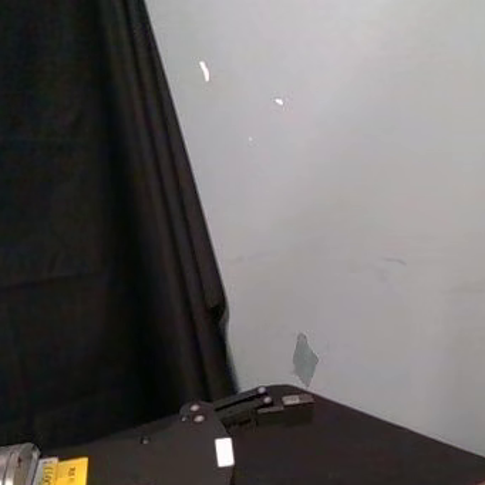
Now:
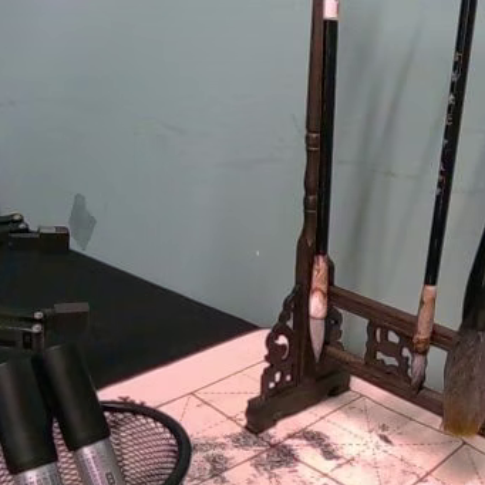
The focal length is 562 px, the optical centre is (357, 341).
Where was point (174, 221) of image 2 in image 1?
[398, 353]
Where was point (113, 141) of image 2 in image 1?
[332, 281]
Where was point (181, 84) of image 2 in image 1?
[397, 216]
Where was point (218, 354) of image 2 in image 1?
out of view
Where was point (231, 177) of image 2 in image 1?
[458, 302]
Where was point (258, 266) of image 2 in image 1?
out of view
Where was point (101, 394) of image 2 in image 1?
out of view
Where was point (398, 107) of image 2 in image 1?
out of view
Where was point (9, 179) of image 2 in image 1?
[240, 327]
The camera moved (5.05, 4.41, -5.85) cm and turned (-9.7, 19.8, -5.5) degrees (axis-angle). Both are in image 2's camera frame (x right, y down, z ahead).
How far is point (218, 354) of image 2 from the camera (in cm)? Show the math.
Same point in image 1: out of view, so can't triangulate
Depth by eye ≈ 51.9 cm
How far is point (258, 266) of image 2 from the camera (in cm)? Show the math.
Same point in image 1: out of view, so can't triangulate
Depth by eye ≈ 58.7 cm
